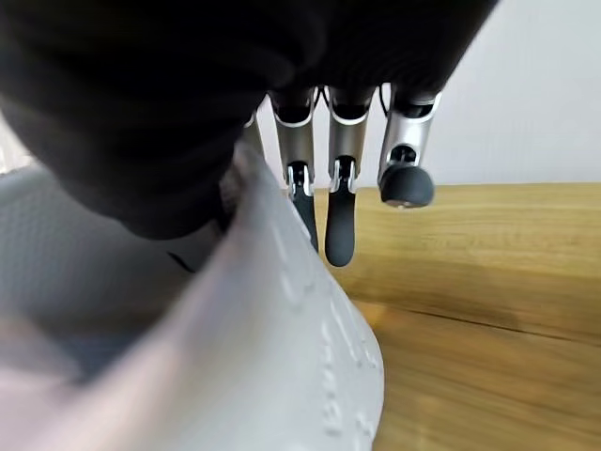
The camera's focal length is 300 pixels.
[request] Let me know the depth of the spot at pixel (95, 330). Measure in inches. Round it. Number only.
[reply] 3
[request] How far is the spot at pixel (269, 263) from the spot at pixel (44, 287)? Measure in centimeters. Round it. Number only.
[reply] 7
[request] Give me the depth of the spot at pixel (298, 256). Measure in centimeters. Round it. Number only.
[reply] 9
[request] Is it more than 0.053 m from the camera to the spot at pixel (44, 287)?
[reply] yes
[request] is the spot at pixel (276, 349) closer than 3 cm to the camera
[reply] no
